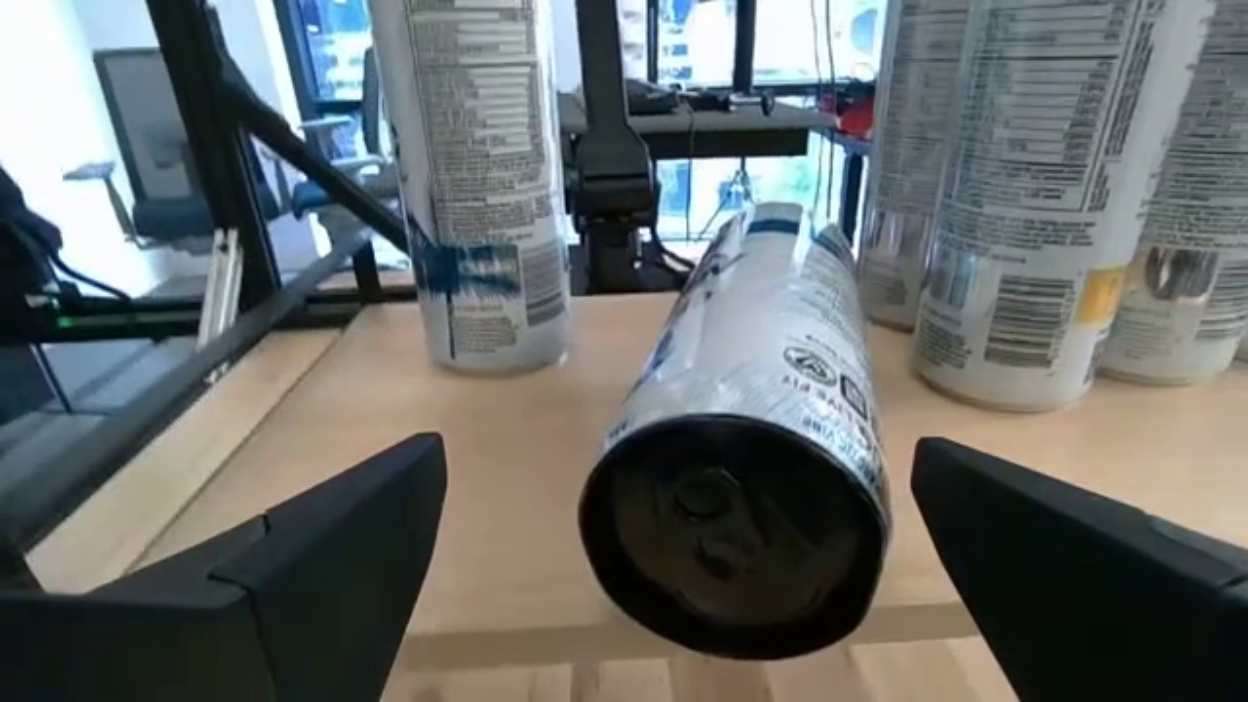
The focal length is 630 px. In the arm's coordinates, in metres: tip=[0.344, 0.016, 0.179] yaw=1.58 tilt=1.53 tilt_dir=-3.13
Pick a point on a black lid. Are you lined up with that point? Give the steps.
Black lid: at (734, 533)
Where the gripper would land, going straight down: (697, 457)
Offset right in the image ≈ 0.007 m
Offset up in the image ≈ 0.001 m
Image right, in the arm's axes = (cos(yaw), sin(yaw)) = (cos(1.58), sin(1.58)) = (-0.009, 1.000)
Image up, in the arm's axes = (-sin(yaw), cos(yaw)) = (-1.000, -0.009)
Move = offset right · image right + offset up · image up = 0.007 · (-0.009, 1.000) + 0.001 · (-1.000, -0.009) = (-0.001, 0.007) m
Goal = tip + move = (0.344, 0.016) + (-0.001, 0.007) = (0.343, 0.023) m
Distance to move = √((-0.001)² + 0.007²) = 0.007 m
Lined up (within 0.02 m)? 0.007 < 0.02, so yes
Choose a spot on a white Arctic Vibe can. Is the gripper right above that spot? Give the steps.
White Arctic Vibe can: at (925, 32)
Where the gripper would land, going straight down: (697, 457)
Offset right in the image ≈ 0.090 m
Offset up in the image ≈ 0.148 m
Image right, in the arm's axes = (cos(yaw), sin(yaw)) = (cos(1.58), sin(1.58)) = (-0.009, 1.000)
Image up, in the arm's axes = (-sin(yaw), cos(yaw)) = (-1.000, -0.009)
Move = offset right · image right + offset up · image up = 0.090 · (-0.009, 1.000) + 0.148 · (-1.000, -0.009) = (-0.149, 0.089) m
Goal = tip + move = (0.344, 0.016) + (-0.149, 0.089) = (0.195, 0.105) m
Distance to move = √((-0.149)² + 0.089²) = 0.174 m
Lined up (within 0.02 m)? 0.174 ≥ 0.02, so no
